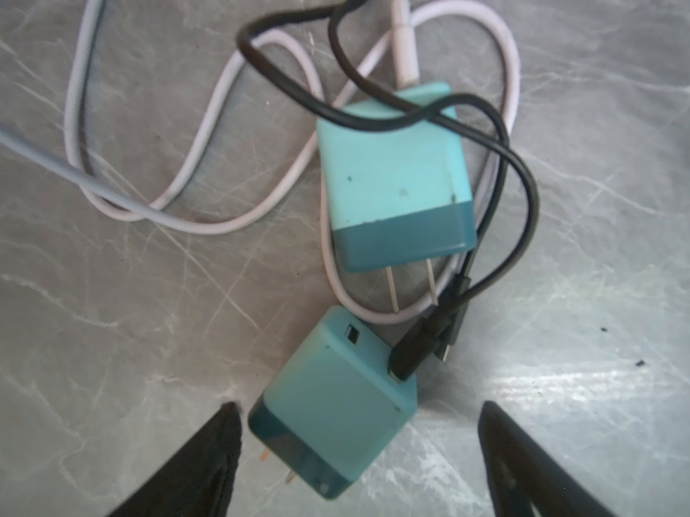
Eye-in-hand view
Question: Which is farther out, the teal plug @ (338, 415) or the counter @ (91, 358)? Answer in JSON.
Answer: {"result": "counter"}

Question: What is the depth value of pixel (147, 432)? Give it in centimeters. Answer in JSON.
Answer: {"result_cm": 13.9}

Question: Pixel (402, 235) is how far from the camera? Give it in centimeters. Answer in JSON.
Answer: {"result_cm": 8.1}

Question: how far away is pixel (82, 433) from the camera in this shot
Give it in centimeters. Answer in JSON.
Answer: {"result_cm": 14.6}

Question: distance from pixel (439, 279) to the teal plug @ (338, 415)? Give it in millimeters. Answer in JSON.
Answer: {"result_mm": 55}

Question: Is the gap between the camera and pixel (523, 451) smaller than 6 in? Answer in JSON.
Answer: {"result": true}

